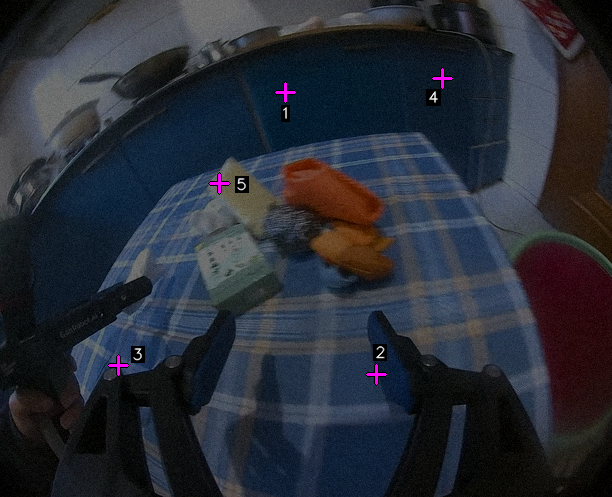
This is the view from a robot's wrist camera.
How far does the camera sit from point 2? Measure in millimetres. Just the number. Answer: 127
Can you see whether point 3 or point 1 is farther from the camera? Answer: point 1
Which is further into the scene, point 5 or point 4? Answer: point 4
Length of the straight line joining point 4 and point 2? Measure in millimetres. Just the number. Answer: 928
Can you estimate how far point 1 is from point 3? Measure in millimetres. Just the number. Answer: 666
